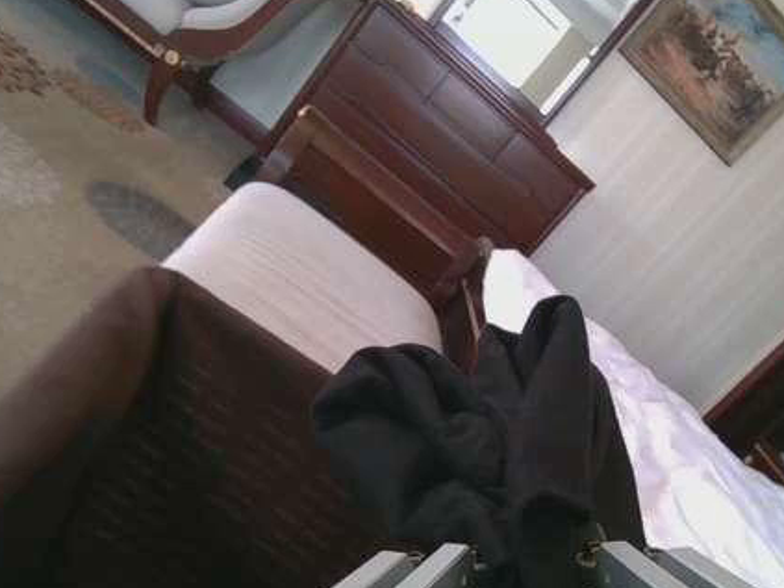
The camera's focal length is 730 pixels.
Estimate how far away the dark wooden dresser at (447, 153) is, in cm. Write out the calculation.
Physical span ≈ 110.8 cm
Edges: (323, 64), (551, 228)
Span in pixels = √((551 - 323)² + (228 - 64)²) = 281 px
Distance = focal length · physical span / span in pixels = 730 · 110.8 / 281 = 287.8 cm
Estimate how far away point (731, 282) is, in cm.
381.8
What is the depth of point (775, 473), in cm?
275.2
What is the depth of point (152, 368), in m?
0.37
